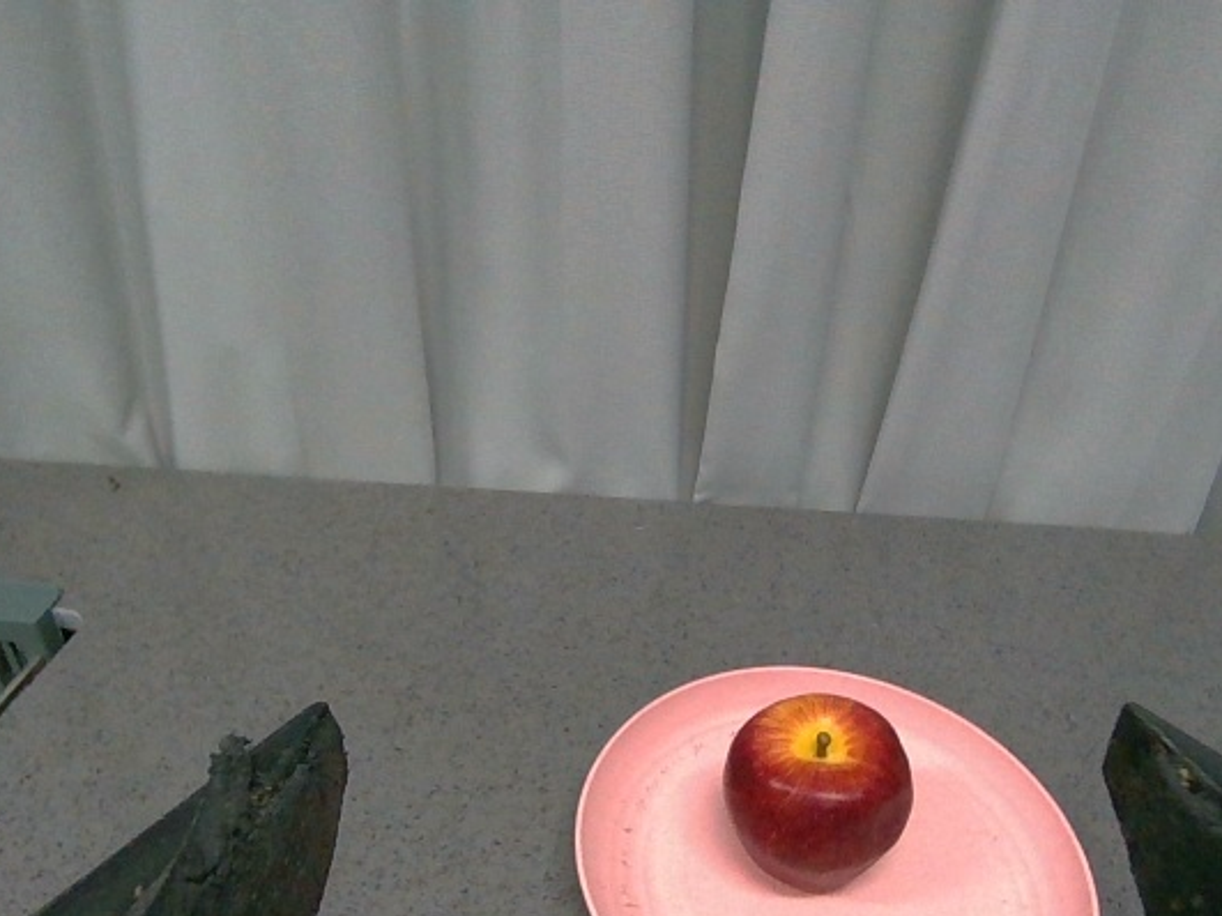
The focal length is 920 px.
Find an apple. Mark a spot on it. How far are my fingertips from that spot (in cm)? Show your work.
Where the fingertips would meet: at (724, 733), depth ≈ 10.2 cm
Apple: at (820, 783), depth ≈ 37.2 cm
Ahead = object depth - fingertip depth = 37.2 - 10.2 = 27.0 cm
Right of the fingertips ≈ 6.6 cm
Down from the fingertips ≈ 7.0 cm
Total distance = √(ahead² + right² + down²) = √(27.0² + 6.6² + 7.0²) = 28.7 cm
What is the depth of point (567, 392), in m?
0.669
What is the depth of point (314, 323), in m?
0.647
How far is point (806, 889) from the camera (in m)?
0.405
